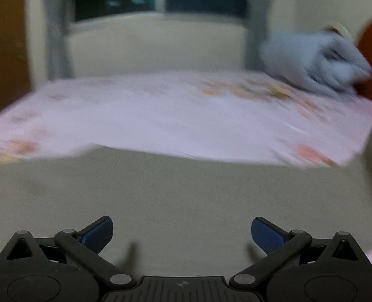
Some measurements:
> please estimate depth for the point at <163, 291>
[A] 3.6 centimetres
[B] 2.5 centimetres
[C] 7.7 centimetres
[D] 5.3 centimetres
D
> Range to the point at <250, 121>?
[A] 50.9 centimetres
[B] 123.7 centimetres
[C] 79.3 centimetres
A
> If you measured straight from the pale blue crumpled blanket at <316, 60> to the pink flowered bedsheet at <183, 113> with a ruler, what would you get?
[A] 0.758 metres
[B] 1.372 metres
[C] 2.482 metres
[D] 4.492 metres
A
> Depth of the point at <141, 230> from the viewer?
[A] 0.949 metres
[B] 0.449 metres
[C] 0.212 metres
C
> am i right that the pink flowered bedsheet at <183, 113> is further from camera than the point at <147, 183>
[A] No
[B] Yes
B
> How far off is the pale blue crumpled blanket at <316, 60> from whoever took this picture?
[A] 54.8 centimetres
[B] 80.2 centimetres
B
